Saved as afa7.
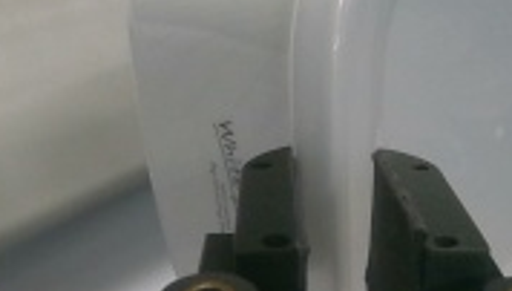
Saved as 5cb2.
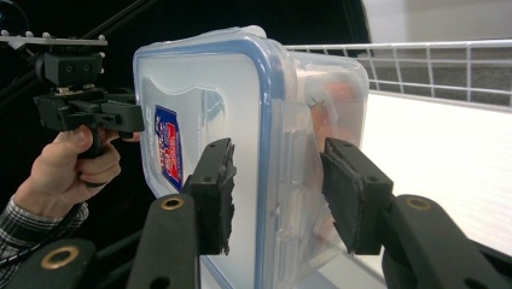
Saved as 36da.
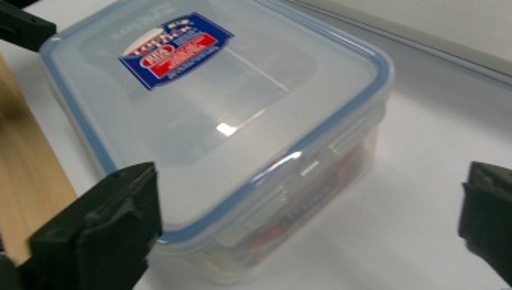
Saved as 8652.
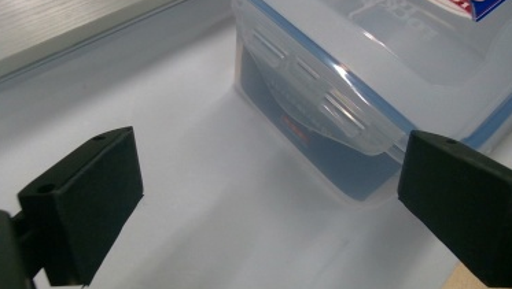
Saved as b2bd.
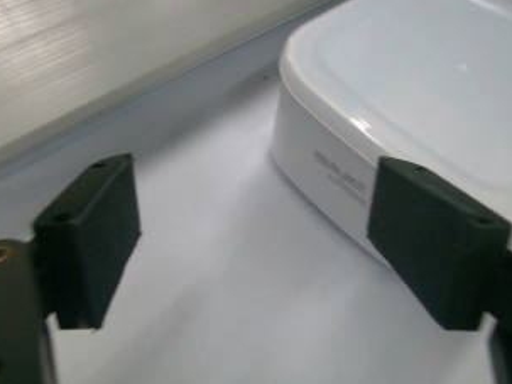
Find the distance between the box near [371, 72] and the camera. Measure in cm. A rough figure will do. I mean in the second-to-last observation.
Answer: 11
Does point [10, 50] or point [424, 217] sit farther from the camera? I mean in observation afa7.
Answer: point [10, 50]
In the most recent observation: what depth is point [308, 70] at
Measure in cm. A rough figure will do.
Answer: 14
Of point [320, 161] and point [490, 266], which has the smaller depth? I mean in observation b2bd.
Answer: point [490, 266]
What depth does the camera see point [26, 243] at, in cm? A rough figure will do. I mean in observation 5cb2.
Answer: 32
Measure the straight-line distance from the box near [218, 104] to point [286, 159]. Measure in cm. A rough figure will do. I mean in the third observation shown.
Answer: 4
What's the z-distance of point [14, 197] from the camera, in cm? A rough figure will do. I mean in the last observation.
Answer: 16
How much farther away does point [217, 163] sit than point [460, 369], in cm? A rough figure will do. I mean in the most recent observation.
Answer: 4
